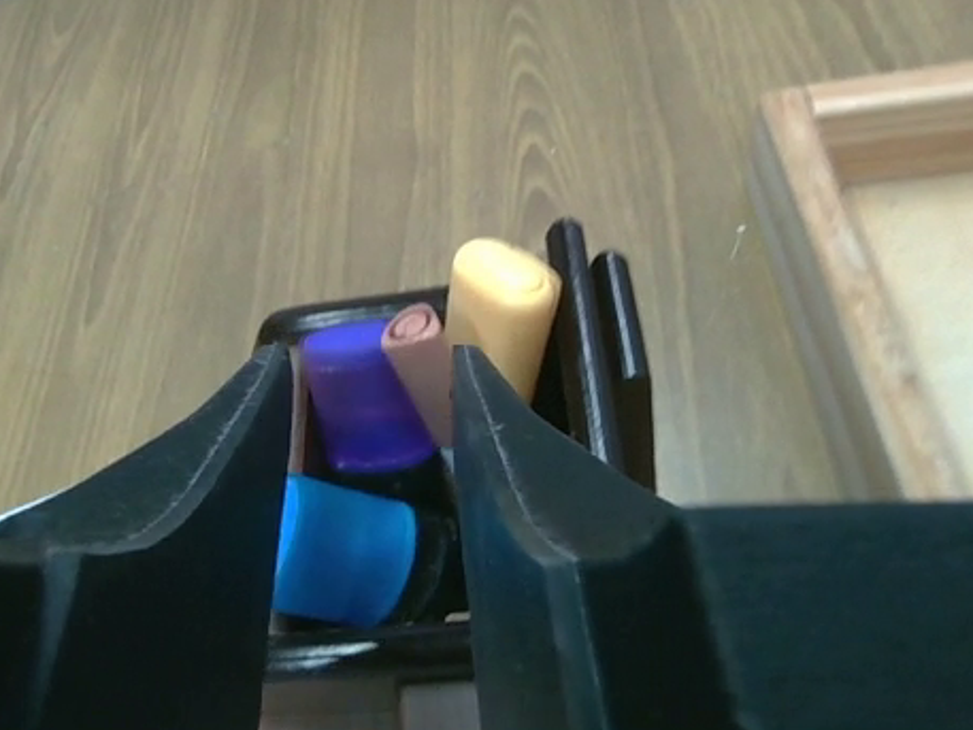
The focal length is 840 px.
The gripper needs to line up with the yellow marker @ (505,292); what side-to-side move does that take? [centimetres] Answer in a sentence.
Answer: The off-center distance of the yellow marker @ (505,292) from the gripper centerline is 2.6cm to the right.
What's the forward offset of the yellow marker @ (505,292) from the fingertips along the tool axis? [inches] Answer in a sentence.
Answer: The gripper's remaining advance to be level with the yellow marker @ (505,292) is 0.8in.
